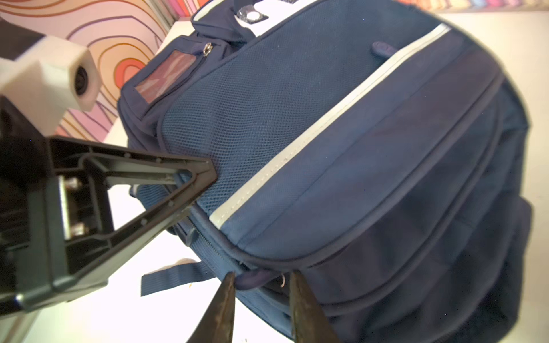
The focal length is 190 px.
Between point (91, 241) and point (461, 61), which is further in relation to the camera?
point (461, 61)

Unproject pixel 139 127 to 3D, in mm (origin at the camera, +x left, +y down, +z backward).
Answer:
(119, -38, -183)

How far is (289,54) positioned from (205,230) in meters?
0.147

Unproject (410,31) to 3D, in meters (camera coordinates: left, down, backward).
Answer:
(-0.116, -0.103, -0.152)

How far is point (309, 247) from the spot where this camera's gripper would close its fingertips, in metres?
0.028

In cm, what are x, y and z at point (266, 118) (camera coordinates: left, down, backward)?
(-0.1, -3.5, -13.7)

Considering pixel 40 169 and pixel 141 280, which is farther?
pixel 141 280

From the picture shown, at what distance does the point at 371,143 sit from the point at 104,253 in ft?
0.455

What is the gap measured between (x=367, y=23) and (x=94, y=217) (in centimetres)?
22.9

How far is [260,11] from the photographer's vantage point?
8.24 inches

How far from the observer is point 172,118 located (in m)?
0.150

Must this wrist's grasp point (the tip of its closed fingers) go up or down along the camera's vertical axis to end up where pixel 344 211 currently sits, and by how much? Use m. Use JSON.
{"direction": "up", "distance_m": 0.030}

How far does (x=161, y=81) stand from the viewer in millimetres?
226

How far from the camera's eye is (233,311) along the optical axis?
6.7cm

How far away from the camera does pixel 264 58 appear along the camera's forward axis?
0.539ft

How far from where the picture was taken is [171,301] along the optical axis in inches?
9.99

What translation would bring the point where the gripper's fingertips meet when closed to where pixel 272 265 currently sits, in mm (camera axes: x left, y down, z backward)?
(-5, -7, 0)

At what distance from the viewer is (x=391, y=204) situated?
99 mm

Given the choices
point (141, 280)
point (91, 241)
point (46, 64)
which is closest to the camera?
point (91, 241)

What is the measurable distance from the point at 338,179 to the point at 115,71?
1.860ft

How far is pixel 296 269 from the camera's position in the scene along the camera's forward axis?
0.094 m

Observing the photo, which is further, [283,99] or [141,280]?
[141,280]

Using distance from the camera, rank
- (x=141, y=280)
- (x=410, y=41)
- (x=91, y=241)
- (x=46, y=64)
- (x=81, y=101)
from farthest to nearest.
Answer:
(x=141, y=280) > (x=410, y=41) > (x=81, y=101) > (x=46, y=64) > (x=91, y=241)

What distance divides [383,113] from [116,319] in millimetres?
389

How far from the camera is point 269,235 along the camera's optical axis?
0.101m

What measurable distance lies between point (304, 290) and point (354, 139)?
0.081 m

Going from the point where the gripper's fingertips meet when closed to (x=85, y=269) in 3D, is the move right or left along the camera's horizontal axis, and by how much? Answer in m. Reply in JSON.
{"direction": "left", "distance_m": 0.066}
